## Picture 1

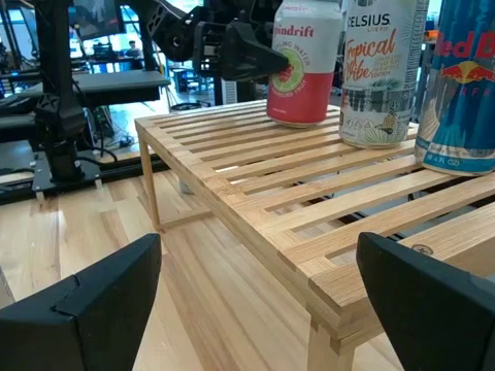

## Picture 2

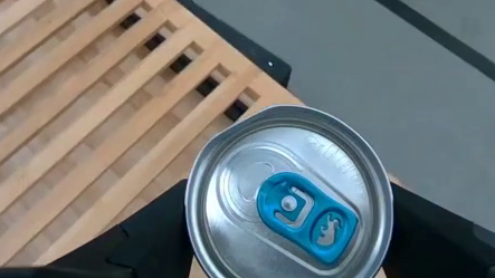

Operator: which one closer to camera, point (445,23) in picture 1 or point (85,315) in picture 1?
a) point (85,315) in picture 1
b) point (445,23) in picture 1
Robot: a
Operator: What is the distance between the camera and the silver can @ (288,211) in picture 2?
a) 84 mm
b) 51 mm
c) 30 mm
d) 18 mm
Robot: a
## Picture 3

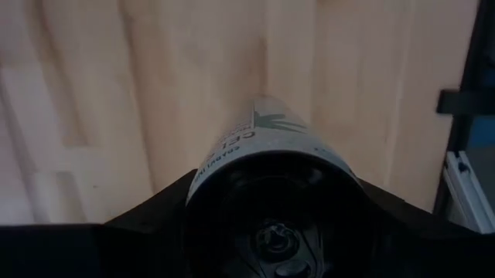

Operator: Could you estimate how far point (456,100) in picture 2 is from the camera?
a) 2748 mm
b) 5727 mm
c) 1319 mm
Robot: c
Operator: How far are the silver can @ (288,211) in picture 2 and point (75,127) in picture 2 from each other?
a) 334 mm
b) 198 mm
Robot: b
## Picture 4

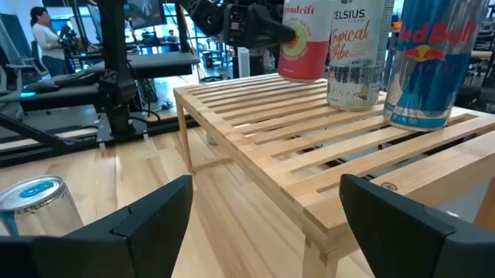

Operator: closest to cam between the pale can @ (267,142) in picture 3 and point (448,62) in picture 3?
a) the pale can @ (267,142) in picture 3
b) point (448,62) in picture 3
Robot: a
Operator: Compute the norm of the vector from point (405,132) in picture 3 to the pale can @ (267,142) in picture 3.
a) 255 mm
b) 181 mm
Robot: a
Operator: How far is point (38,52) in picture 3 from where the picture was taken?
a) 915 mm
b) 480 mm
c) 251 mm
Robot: c
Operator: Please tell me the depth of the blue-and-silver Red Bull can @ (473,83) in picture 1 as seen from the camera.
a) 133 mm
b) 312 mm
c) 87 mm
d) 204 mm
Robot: d
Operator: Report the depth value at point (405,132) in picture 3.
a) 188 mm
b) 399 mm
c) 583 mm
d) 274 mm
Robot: d
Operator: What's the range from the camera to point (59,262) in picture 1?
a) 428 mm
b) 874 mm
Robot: a
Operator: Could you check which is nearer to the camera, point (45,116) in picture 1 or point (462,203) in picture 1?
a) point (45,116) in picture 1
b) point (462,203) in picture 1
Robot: b
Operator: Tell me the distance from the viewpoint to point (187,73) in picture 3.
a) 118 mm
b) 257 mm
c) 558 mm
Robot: b
